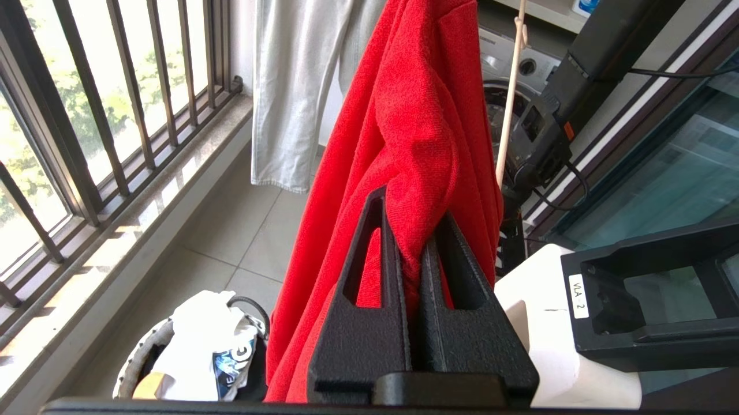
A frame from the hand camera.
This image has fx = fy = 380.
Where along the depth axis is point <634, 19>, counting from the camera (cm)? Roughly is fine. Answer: It's about 39 cm away.
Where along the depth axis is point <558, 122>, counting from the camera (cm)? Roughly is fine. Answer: It's about 52 cm away.
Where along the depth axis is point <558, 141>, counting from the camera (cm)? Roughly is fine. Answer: It's about 54 cm away.
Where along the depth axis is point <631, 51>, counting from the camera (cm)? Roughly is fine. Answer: It's about 42 cm away.
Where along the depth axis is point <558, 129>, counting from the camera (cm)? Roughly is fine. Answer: It's about 53 cm away.
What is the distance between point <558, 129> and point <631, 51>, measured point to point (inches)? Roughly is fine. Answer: Roughly 5 in.
